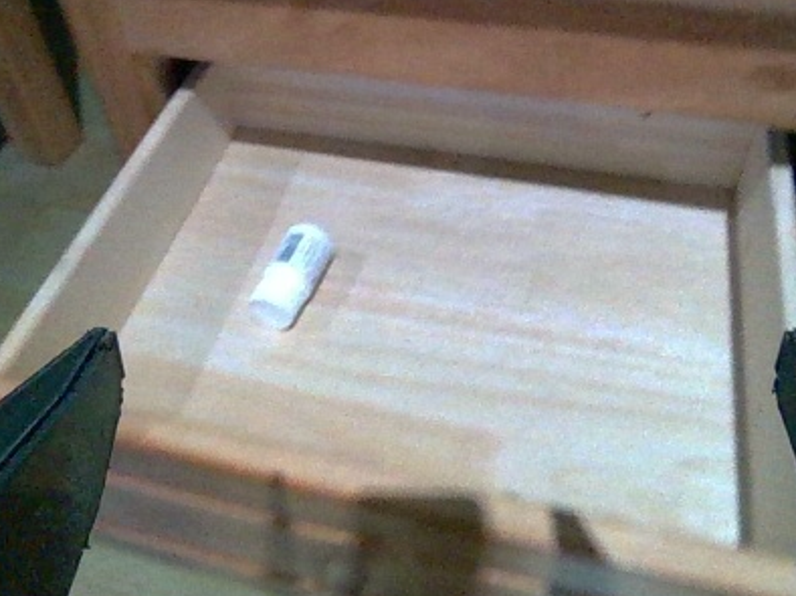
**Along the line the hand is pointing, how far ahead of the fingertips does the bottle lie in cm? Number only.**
28.3

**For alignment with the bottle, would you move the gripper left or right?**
left

